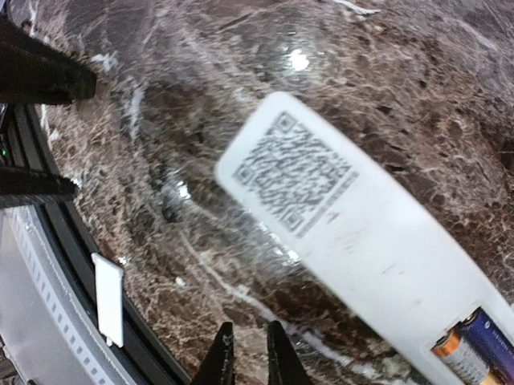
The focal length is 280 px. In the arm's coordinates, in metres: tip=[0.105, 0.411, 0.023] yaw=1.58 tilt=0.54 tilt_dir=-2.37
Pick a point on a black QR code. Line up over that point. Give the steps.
Black QR code: at (297, 176)
Going straight down, the gripper lands at: (264, 315)
Gap right in the image ≈ 0.018 m
Gap up in the image ≈ 0.058 m
Image right, in the arm's axes = (cos(yaw), sin(yaw)) = (cos(1.58), sin(1.58)) = (-0.009, 1.000)
Image up, in the arm's axes = (-sin(yaw), cos(yaw)) = (-1.000, -0.009)
Move = gap right × image right + gap up × image up = 0.018 × (-0.009, 1.000) + 0.058 × (-1.000, -0.009) = (-0.058, 0.017) m
Target = tip + move = (0.105, 0.411) + (-0.058, 0.017) = (0.047, 0.428) m
Distance to move = √((-0.058)² + 0.017²) = 0.060 m
Lined up to begin with (within 0.02 m)? 0.060 ≥ 0.02, so no
